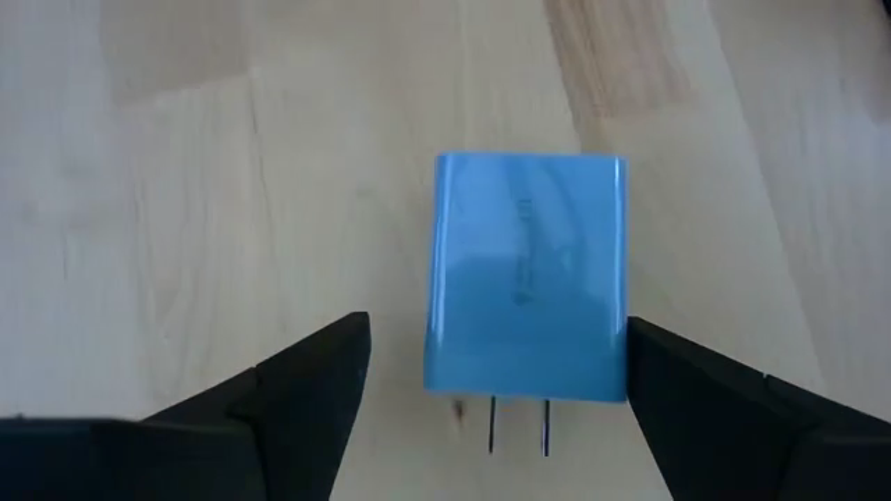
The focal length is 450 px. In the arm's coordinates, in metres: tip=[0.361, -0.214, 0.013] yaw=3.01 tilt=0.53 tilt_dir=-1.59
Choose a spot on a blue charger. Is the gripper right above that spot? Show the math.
Blue charger: at (528, 280)
Spot straight below the gripper: (491, 333)
Error right in the image ~ 0.008 m
Error up in the image ~ 0.011 m
Image right, in the arm's axes = (cos(yaw), sin(yaw)) = (cos(3.01), sin(3.01)) = (-0.991, 0.131)
Image up, in the arm's axes = (-sin(yaw), cos(yaw)) = (-0.131, -0.991)
Move = error right * image right + error up * image up = 0.008 * (-0.991, 0.131) + 0.011 * (-0.131, -0.991) = (-0.009, -0.010) m
New position = tip + move = (0.361, -0.214) + (-0.009, -0.010) = (0.352, -0.224) m
Distance to move = sqrt((-0.009)**2 + (-0.010)**2) = 0.013 m
Lined up (within 0.02 m)? 0.013 < 0.02, so yes
